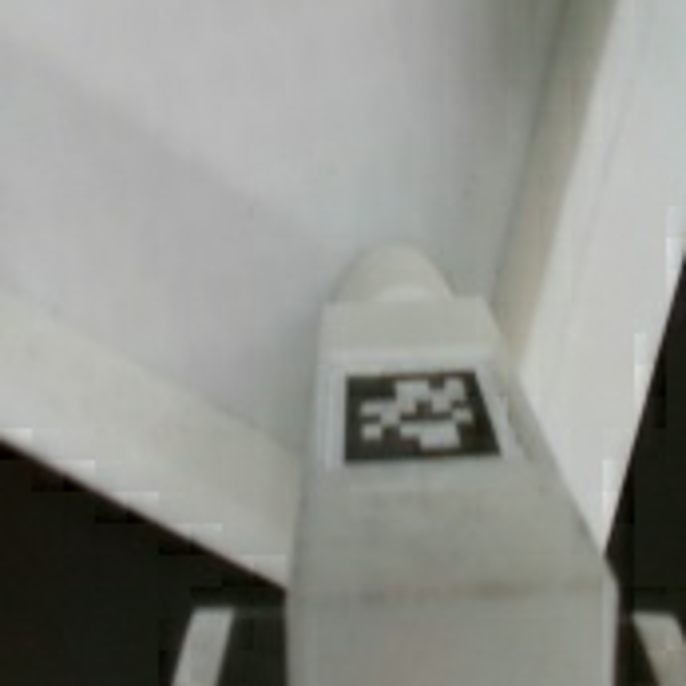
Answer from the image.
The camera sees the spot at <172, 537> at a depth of 0.16 meters.
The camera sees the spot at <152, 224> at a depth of 0.15 meters.
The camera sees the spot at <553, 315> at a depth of 0.12 meters.
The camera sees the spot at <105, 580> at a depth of 0.16 meters.
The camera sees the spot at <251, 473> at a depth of 0.14 meters.
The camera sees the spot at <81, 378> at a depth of 0.14 meters.
